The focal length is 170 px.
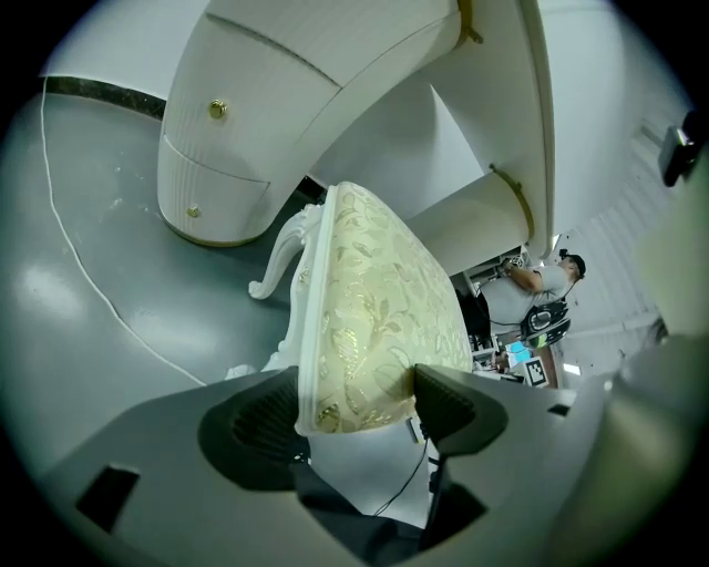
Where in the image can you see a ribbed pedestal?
(221, 166)

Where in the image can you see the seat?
(377, 322)

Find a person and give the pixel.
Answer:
[533,294]

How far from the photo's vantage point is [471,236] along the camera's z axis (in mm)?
556

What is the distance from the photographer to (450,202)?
1.698ft

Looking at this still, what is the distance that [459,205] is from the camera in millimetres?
506

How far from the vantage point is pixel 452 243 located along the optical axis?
59.7 centimetres

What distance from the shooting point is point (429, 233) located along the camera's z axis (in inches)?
23.58

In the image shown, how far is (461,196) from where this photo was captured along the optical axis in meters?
0.491

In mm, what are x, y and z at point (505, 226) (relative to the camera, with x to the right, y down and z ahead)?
(559, -211, 485)

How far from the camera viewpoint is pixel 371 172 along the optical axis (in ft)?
2.568

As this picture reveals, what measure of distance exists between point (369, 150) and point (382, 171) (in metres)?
0.140

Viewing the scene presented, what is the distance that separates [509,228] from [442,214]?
272 millimetres

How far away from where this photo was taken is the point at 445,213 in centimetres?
54.0

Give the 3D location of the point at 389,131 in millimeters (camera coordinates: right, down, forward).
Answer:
(150, -685, 594)

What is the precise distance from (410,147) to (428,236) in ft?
1.594
